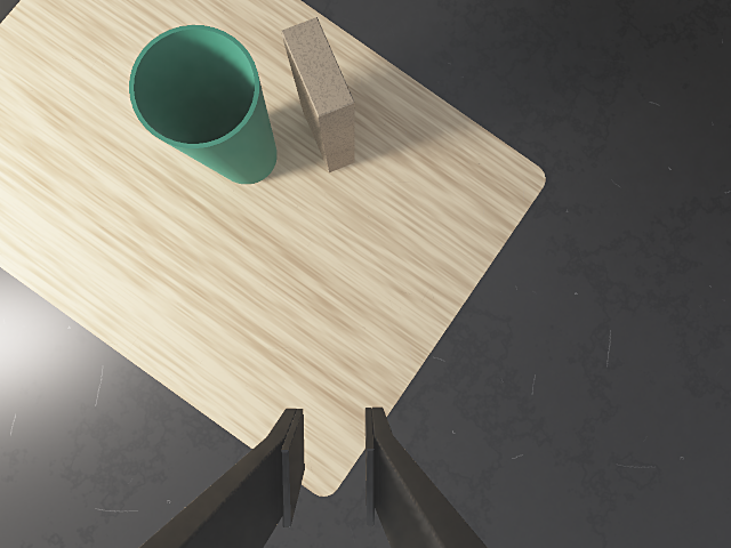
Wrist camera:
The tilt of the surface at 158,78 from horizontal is 83°.
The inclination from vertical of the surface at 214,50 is 7°.
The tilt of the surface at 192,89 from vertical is 7°.
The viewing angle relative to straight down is 4°.
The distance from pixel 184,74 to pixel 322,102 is 111 millimetres.
